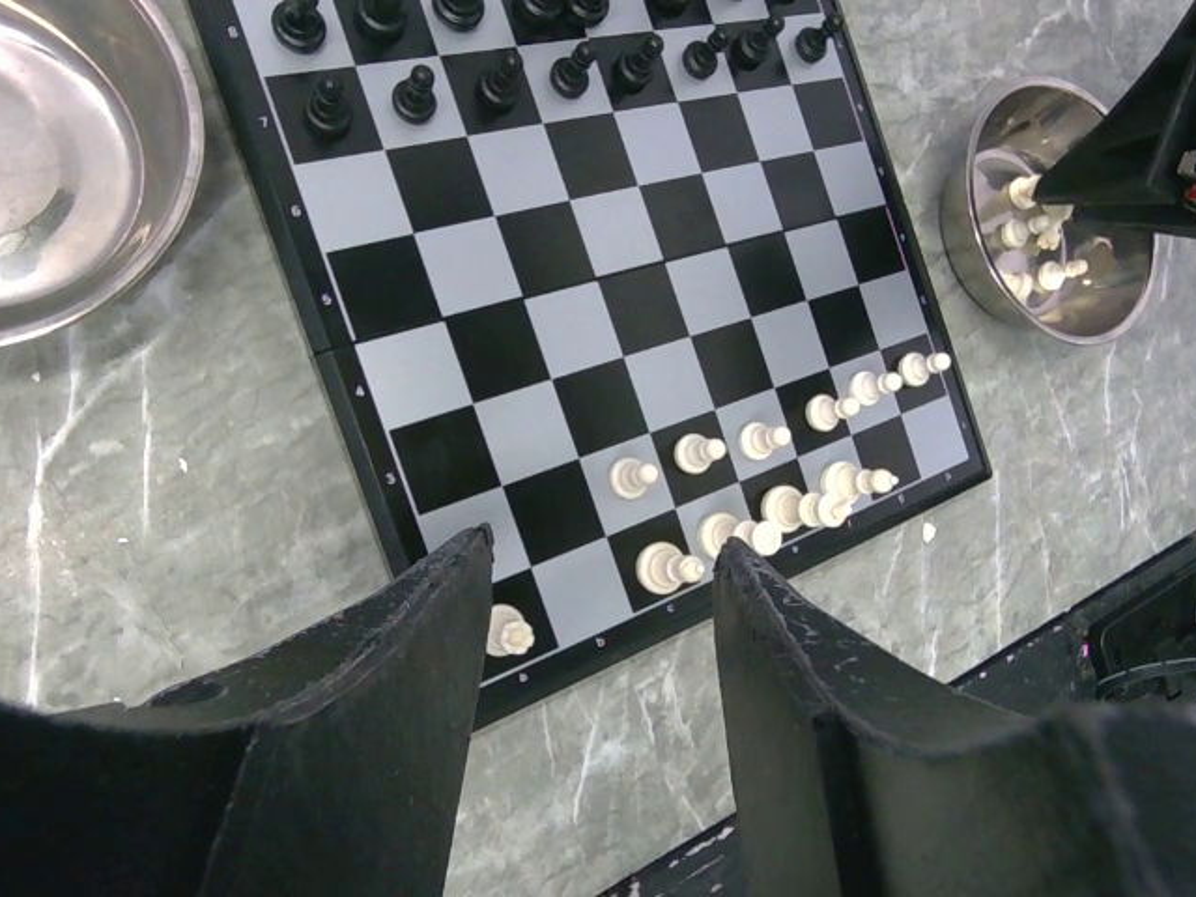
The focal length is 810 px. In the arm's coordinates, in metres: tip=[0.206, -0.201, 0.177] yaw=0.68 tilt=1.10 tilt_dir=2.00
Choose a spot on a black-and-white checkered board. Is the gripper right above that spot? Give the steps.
Black-and-white checkered board: at (600, 271)
Going straight down, the gripper lands at: (424, 563)
Gap right in the image ~ 0.058 m
Gap up in the image ~ 0.115 m
Image right, in the arm's axes = (cos(yaw), sin(yaw)) = (cos(0.68), sin(0.68)) = (0.778, 0.629)
Image up, in the arm's axes = (-sin(yaw), cos(yaw)) = (-0.629, 0.778)
Move = gap right * image right + gap up * image up = 0.058 * (0.778, 0.629) + 0.115 * (-0.629, 0.778) = (-0.027, 0.126) m
Goal = tip + move = (0.206, -0.201) + (-0.027, 0.126) = (0.179, -0.075) m
Distance to move = sqrt((-0.027)**2 + 0.126**2) = 0.129 m
Lined up (within 0.02 m)? 0.129 >= 0.02, so no
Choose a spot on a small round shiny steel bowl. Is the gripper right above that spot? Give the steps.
Small round shiny steel bowl: at (23, 107)
Going straight down, the gripper lands at: (424, 563)
Gap right in the image ~ -0.136 m
Gap up in the image ~ 0.142 m
Image right, in the arm's axes = (cos(yaw), sin(yaw)) = (cos(0.68), sin(0.68)) = (0.778, 0.629)
Image up, in the arm's axes = (-sin(yaw), cos(yaw)) = (-0.629, 0.778)
Move = gap right * image right + gap up * image up = -0.136 * (0.778, 0.629) + 0.142 * (-0.629, 0.778) = (-0.195, 0.025) m
Goal = tip + move = (0.206, -0.201) + (-0.195, 0.025) = (0.011, -0.176) m
Distance to move = sqrt((-0.195)**2 + 0.025**2) = 0.197 m
Lined up (within 0.02 m)? 0.197 >= 0.02, so no
